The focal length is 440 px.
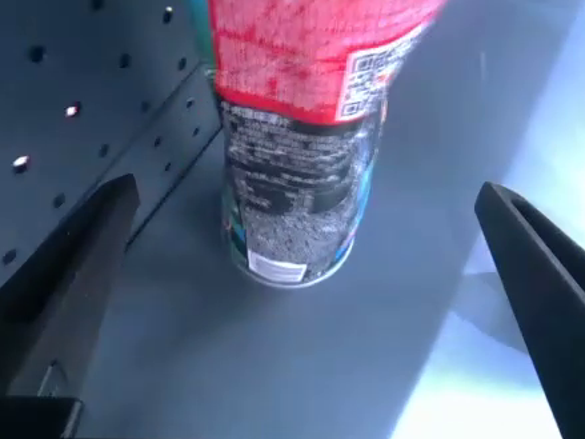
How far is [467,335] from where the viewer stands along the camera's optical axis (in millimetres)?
212

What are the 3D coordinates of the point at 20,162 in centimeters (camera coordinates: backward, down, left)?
(-12.7, -1.7, 8.2)

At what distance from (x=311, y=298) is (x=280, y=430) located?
0.059 metres

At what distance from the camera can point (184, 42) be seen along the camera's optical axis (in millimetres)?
172

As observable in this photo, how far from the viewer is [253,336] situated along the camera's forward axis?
0.652 feet

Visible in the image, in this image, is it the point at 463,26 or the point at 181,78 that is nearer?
the point at 181,78

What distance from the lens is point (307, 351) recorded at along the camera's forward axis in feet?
0.652

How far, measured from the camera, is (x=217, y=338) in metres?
0.197

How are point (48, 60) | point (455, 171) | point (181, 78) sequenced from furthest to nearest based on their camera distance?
point (455, 171), point (181, 78), point (48, 60)

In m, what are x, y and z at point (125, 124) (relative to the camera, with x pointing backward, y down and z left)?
(-0.164, -0.036, 0.064)

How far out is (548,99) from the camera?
0.945ft

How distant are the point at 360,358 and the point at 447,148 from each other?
0.439ft

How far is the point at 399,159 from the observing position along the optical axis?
9.91 inches

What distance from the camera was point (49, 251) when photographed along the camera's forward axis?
89mm

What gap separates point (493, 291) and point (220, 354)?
13.8cm

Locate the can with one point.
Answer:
[292, 174]

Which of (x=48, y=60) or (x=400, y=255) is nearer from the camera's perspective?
(x=48, y=60)

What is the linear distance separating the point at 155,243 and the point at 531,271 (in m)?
0.166
